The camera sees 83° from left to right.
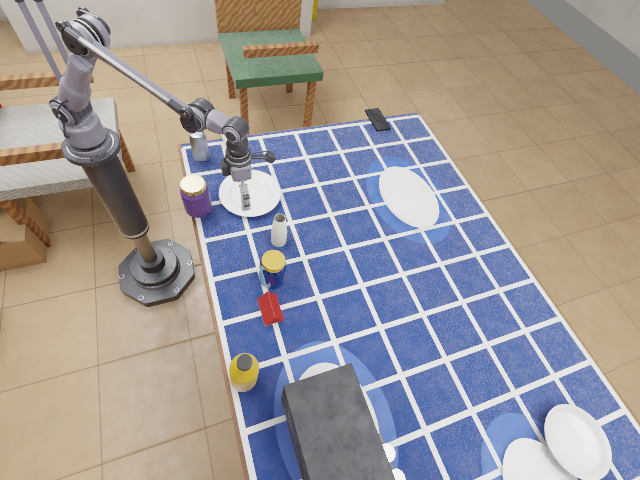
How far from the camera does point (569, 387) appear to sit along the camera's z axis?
1.088 m

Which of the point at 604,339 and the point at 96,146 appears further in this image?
the point at 604,339

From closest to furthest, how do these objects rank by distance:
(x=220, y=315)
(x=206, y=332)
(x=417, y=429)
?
(x=417, y=429) → (x=220, y=315) → (x=206, y=332)

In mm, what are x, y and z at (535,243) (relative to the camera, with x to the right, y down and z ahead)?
(1395, 23, 2360)

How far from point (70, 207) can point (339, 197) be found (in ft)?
5.394

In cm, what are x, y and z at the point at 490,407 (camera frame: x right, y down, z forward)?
(48.1, 47.2, 102.8)

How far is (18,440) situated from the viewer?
146.1 cm

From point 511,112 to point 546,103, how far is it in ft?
1.425

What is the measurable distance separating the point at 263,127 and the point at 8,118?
1417 mm

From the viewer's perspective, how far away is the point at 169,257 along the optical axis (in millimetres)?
1858

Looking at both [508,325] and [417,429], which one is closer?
[417,429]

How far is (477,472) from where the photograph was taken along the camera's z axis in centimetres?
93.5

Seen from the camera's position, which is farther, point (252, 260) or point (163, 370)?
point (163, 370)

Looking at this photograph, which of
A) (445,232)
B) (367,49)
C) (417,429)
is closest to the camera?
(417,429)

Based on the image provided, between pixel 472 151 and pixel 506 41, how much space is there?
1899mm

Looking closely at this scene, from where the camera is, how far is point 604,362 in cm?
196.6

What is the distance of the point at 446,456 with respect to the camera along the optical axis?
94.6 centimetres

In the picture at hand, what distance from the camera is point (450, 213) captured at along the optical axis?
140.1cm

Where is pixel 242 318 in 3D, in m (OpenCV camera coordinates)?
(-0.228, 0.231, 1.075)

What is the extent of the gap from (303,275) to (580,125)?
321.9 cm

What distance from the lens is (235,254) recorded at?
118.9cm

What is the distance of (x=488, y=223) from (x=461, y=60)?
108.10 inches

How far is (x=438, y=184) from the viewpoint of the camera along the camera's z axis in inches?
58.28
